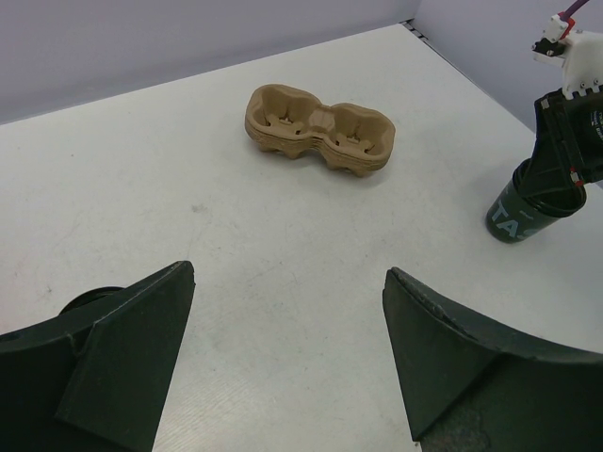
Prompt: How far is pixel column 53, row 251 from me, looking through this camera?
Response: The camera is 0.433 meters from pixel column 53, row 251.

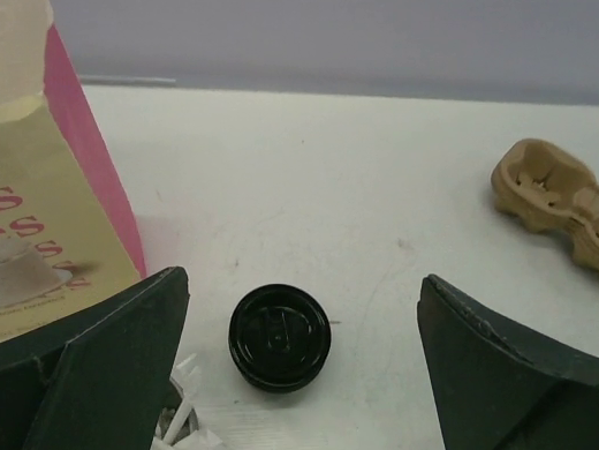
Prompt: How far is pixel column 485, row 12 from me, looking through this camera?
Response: The camera is 0.592 meters from pixel column 485, row 12.

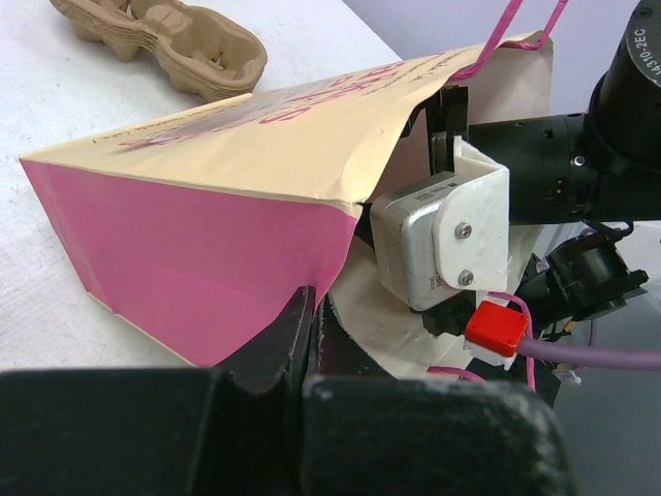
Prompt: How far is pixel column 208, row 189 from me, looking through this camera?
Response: The camera is 0.147 meters from pixel column 208, row 189.

